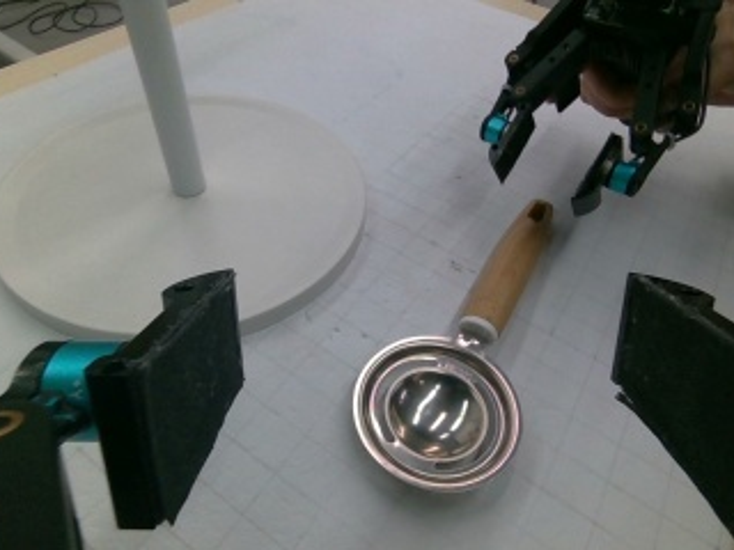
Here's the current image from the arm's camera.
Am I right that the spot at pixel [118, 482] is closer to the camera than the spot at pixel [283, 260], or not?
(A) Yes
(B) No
A
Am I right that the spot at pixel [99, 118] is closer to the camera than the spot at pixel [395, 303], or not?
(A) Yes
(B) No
B
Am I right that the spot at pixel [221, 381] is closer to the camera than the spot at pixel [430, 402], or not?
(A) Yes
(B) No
A
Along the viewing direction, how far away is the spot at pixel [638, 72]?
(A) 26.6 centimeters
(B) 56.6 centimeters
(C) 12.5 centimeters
A
